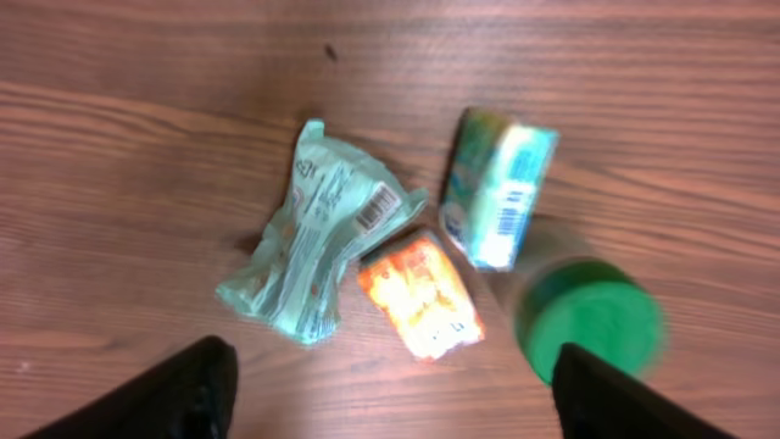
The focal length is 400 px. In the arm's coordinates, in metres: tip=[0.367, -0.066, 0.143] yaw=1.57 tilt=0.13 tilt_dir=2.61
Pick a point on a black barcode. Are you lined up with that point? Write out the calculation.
Black barcode: at (383, 205)
Spot straight below the gripper: (375, 202)
Error right in the image ≈ 0.004 m
Error up in the image ≈ -0.002 m
Image right, in the arm's axes = (cos(yaw), sin(yaw)) = (cos(1.57), sin(1.57)) = (0.001, 1.000)
Image up, in the arm's axes = (-sin(yaw), cos(yaw)) = (-1.000, 0.001)
Move = error right × image right + error up × image up = 0.004 × (0.001, 1.000) + (-0.002) × (-1.000, 0.001) = (0.002, 0.004) m
New position = tip + move = (0.367, -0.066) + (0.002, 0.004) = (0.369, -0.062) m
Length of the move = √(0.002² + 0.004²) = 0.004 m
Lined up (within 0.02 m)? 0.004 < 0.02, so yes
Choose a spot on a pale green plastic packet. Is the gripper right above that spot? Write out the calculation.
Pale green plastic packet: at (347, 206)
Spot straight below the gripper: (375, 202)
Error right in the image ≈ -0.015 m
Error up in the image ≈ -0.002 m
Image right, in the arm's axes = (cos(yaw), sin(yaw)) = (cos(1.57), sin(1.57)) = (0.001, 1.000)
Image up, in the arm's axes = (-sin(yaw), cos(yaw)) = (-1.000, 0.001)
Move = error right × image right + error up × image up = -0.015 × (0.001, 1.000) + (-0.002) × (-1.000, 0.001) = (0.002, -0.015) m
New position = tip + move = (0.367, -0.066) + (0.002, -0.015) = (0.369, -0.081) m
Length of the move = √(0.002² + (-0.015)²) = 0.015 m
Lined up (within 0.02 m)? 0.015 < 0.02, so yes
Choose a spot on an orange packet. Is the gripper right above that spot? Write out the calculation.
Orange packet: at (410, 281)
Spot straight below the gripper: (375, 202)
Error right in the image ≈ 0.020 m
Error up in the image ≈ -0.049 m
Image right, in the arm's axes = (cos(yaw), sin(yaw)) = (cos(1.57), sin(1.57)) = (0.001, 1.000)
Image up, in the arm's axes = (-sin(yaw), cos(yaw)) = (-1.000, 0.001)
Move = error right × image right + error up × image up = 0.020 × (0.001, 1.000) + (-0.049) × (-1.000, 0.001) = (0.049, 0.020) m
New position = tip + move = (0.367, -0.066) + (0.049, 0.020) = (0.416, -0.046) m
Length of the move = √(0.049² + 0.020²) = 0.053 m
Lined up (within 0.02 m)? 0.053 ≥ 0.02, so no
